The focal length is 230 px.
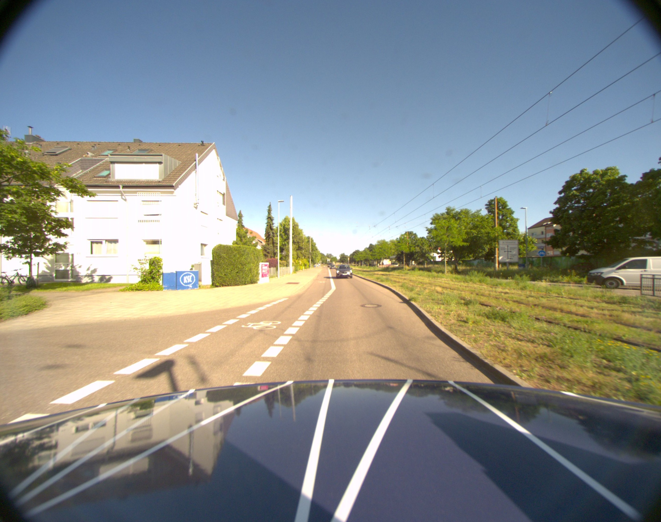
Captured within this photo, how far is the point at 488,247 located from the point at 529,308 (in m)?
33.3

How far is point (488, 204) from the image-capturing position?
1497 inches

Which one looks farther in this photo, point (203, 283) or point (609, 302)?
point (203, 283)

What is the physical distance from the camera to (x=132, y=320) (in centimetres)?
743

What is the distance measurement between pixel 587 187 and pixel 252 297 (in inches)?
1264

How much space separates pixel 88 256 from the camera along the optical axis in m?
16.6

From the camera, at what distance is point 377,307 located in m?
9.69

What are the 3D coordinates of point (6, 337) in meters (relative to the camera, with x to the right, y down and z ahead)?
(-8.13, 1.84, 5.80)

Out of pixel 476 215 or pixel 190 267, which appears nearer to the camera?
pixel 190 267

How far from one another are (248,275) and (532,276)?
25.4 meters

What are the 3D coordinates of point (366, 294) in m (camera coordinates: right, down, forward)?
(2.07, 1.88, 13.95)

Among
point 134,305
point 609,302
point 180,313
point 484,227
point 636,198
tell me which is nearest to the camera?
point 180,313

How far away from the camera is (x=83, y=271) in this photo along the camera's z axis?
16.5 m

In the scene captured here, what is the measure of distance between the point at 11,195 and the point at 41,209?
0.99m

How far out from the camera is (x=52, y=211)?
9129 millimetres

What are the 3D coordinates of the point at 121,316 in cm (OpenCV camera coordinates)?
(-707, 179, 780)

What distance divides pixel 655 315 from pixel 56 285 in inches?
1122

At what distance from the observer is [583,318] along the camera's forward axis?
7.30m

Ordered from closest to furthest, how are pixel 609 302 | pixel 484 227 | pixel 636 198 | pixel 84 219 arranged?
pixel 609 302
pixel 84 219
pixel 636 198
pixel 484 227

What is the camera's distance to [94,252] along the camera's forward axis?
663 inches

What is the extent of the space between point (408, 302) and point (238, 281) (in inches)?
422

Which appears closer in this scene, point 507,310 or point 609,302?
point 507,310

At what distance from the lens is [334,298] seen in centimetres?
1277
